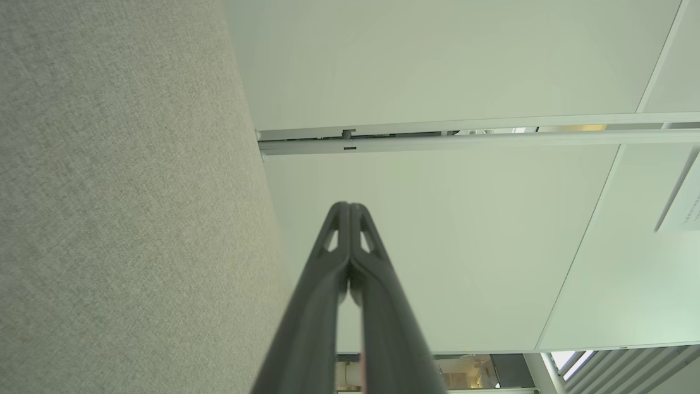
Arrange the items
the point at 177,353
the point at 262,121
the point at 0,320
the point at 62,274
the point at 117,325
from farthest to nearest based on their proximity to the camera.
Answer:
the point at 262,121 → the point at 177,353 → the point at 117,325 → the point at 62,274 → the point at 0,320

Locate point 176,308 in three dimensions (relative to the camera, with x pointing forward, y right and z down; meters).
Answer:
(0.232, -0.136, 0.087)

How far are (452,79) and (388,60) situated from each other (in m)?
0.160

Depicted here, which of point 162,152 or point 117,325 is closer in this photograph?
point 117,325

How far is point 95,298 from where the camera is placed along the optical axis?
164 millimetres

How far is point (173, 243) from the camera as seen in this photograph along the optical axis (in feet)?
0.756

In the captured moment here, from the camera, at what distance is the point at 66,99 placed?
147 millimetres

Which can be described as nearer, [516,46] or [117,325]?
[117,325]

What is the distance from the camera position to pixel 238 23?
681 mm

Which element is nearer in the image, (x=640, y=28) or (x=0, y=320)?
(x=0, y=320)

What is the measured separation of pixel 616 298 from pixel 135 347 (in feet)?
4.721

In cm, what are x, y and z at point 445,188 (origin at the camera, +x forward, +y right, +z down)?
(90.6, 27.8, -2.7)

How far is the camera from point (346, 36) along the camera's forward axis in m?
0.695

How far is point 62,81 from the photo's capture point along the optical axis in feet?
0.474

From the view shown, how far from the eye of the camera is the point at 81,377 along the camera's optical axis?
15.5 cm

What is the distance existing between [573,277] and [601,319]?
28.4 cm

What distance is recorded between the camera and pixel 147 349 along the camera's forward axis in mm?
202

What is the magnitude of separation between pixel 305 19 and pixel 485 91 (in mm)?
455

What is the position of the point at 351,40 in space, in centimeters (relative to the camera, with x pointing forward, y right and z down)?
(69.9, 0.5, -36.0)

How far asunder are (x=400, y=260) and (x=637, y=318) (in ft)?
3.072

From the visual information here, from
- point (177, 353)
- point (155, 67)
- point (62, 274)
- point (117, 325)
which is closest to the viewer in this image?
point (62, 274)

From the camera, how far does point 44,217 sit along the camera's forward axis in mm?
137
